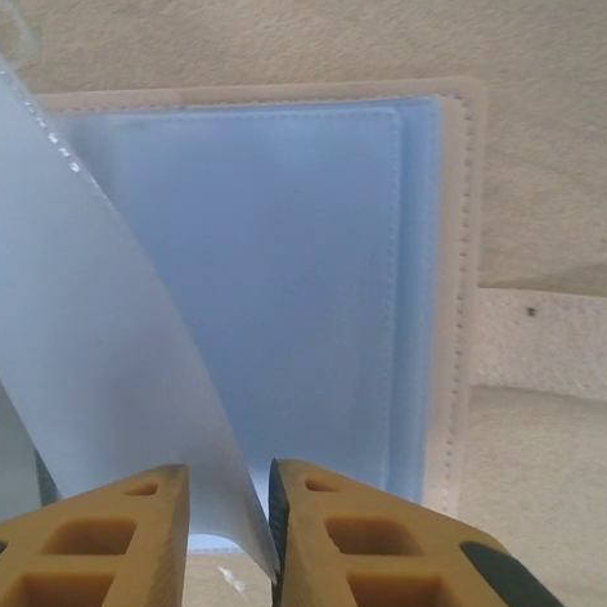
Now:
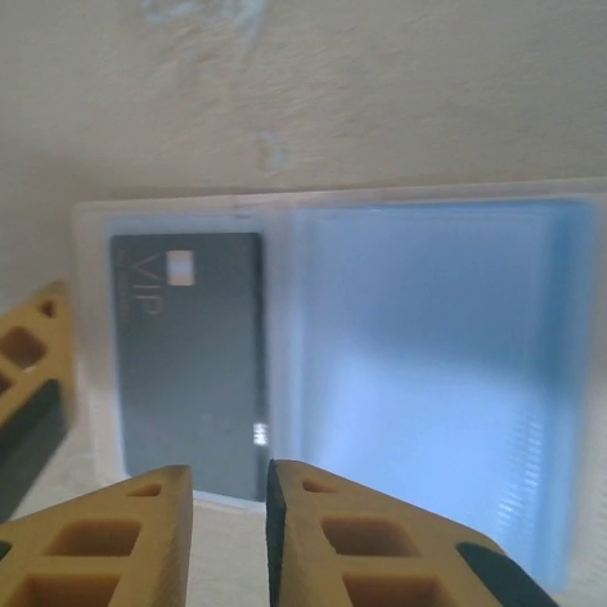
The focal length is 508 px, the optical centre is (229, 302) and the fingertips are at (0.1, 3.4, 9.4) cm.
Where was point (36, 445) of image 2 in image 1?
out of view
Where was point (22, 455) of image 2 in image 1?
out of view
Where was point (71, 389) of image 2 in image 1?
out of view
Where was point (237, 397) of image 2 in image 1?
out of view
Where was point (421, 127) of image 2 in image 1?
[227, 5]
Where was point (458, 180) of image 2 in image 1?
[278, 79]
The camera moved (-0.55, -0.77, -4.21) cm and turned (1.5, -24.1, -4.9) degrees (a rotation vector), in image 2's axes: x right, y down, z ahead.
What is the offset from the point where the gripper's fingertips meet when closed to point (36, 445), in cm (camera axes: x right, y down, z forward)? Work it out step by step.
Same point in image 1: out of view, so can't triangulate
Depth: about 11.7 cm
Right of the camera = (x - centre x) * depth / focal length = (36 - 229) * 11.7 / 508 = -4.4 cm
Down from the camera = (y - centre y) * depth / focal length = (445 - 302) * 11.7 / 508 = 3.3 cm
From the fingertips = (right, down, depth) - fingertips = (-4.4, 3.3, 11.7) - (0.1, 3.4, 9.4) = (-4.5, -0.1, 2.3) cm
Between the fingers? no
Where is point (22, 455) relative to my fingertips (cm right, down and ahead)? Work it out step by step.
Same point in image 1: out of view, so can't triangulate
Depth: about 11.1 cm
Right of the camera = (x - centre x) * depth / focal length = (22 - 229) * 11.1 / 508 = -4.5 cm
Down from the camera = (y - centre y) * depth / focal length = (455 - 302) * 11.1 / 508 = 3.3 cm
From the fingertips = (right, down, depth) - fingertips = (-4.5, 3.3, 11.1) - (0.1, 3.4, 9.4) = (-4.6, -0.1, 1.7) cm
Between the fingers? maybe
